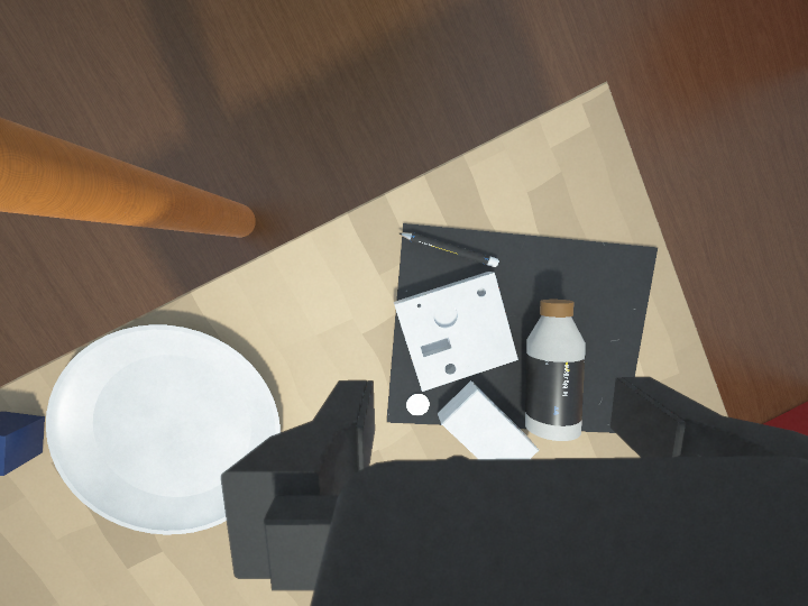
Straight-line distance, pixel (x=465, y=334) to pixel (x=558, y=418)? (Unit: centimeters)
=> 11.5
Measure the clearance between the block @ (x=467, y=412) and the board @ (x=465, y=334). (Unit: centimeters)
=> 1.3
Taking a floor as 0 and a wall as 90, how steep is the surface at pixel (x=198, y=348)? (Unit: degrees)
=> 22
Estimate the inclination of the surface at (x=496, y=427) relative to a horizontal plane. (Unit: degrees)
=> 0
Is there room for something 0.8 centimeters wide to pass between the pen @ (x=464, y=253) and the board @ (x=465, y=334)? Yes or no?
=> No.
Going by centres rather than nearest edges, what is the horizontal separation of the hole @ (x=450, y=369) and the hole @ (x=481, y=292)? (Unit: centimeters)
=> 8.2
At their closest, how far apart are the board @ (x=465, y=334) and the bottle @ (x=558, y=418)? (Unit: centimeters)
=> 0.8
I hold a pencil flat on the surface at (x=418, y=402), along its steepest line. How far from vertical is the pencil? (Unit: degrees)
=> 90
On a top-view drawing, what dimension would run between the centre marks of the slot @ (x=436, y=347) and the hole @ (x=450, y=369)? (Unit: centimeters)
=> 2.7
